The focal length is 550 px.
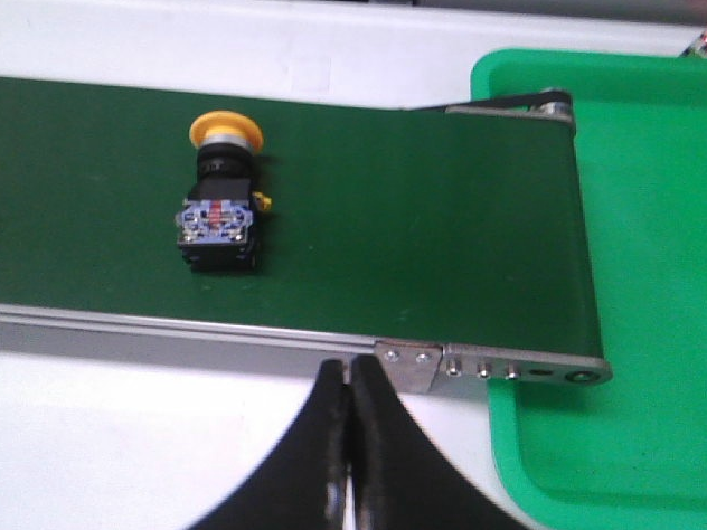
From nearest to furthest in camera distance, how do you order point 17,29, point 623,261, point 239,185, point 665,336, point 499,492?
point 239,185, point 499,492, point 665,336, point 623,261, point 17,29

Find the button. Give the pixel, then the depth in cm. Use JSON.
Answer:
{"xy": [222, 202], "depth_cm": 26.8}

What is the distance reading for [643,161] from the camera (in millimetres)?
410

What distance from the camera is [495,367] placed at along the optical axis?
270 millimetres

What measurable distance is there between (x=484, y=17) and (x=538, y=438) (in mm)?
357

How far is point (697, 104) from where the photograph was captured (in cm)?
43.1

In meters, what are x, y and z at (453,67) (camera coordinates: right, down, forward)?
(0.082, -0.162, 0.452)

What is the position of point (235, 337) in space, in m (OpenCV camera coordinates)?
(-0.058, 0.035, 0.270)

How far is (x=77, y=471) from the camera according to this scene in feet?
0.976

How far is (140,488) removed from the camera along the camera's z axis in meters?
0.295

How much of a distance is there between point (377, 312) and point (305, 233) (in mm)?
58

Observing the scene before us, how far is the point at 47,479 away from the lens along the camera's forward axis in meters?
0.295

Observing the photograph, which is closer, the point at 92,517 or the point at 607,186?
the point at 92,517

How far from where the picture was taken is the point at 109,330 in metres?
0.272

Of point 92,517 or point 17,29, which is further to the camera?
point 17,29

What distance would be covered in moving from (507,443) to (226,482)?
0.488 feet

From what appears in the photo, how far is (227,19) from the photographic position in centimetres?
46.9

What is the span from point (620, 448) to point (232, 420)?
21.5cm
